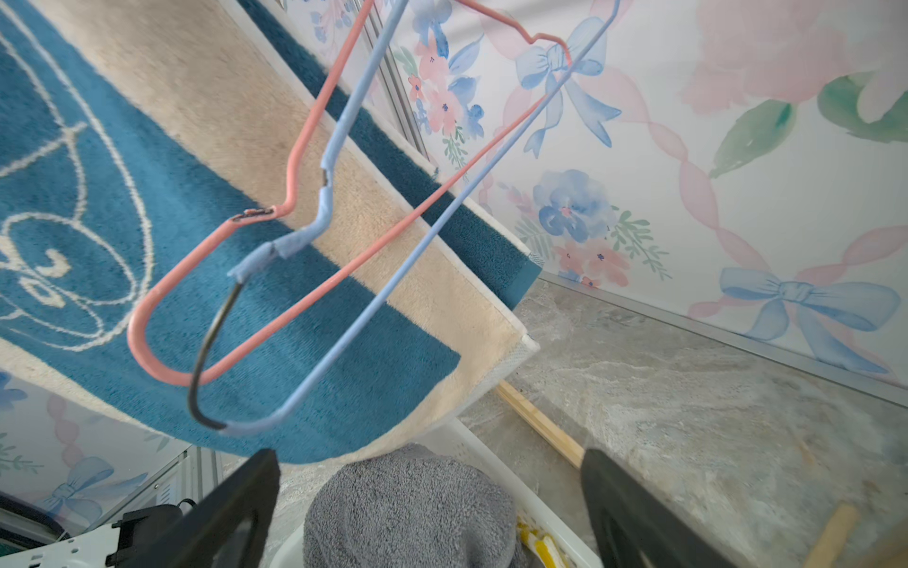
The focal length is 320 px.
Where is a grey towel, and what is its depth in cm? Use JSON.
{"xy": [408, 507], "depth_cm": 27.8}
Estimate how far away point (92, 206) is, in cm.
13.0
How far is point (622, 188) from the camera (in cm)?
48.2
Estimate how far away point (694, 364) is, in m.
0.447
